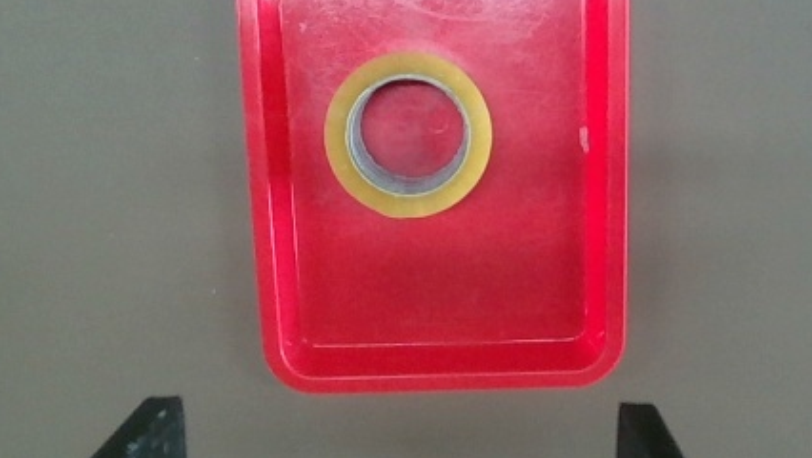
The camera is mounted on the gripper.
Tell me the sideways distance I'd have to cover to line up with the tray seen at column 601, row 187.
Right 11.9cm.
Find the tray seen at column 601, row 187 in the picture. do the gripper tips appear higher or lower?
Lower.
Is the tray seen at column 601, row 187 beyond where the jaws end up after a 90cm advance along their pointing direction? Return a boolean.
False
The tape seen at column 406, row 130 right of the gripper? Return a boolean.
False
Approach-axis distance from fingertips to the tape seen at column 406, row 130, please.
38.4cm.
